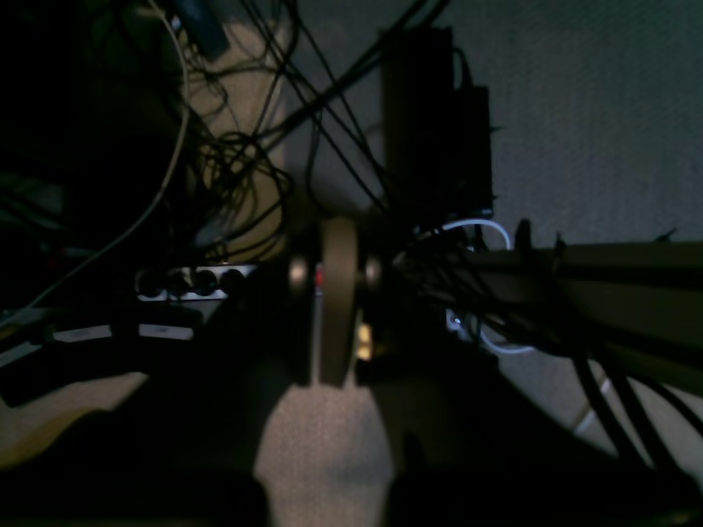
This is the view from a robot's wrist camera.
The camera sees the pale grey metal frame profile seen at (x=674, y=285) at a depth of 6 in.
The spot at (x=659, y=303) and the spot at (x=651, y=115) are 26 in apart.
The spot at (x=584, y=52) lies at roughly 26 in from the camera.
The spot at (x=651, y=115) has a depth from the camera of 26 in.
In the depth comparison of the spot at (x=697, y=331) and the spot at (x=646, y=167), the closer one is the spot at (x=697, y=331).
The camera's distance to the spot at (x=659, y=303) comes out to 7 in.
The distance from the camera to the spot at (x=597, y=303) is 8 in.
